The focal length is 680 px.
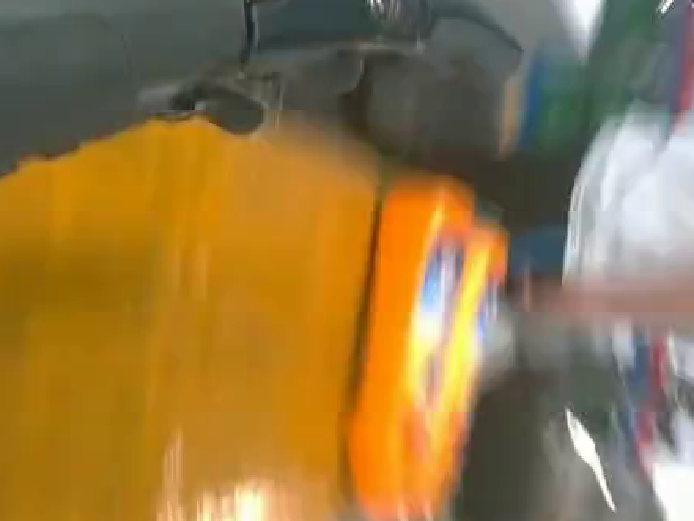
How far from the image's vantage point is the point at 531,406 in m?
0.86

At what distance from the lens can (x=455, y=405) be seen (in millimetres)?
599

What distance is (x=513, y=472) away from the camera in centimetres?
86.0

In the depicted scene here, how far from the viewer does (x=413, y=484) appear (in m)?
0.56

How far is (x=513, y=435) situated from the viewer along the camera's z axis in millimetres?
862

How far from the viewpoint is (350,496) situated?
589 mm

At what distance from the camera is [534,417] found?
2.801 ft

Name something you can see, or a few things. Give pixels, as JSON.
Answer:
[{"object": "bottle", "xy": [420, 354]}, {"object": "sheet", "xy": [118, 354]}]
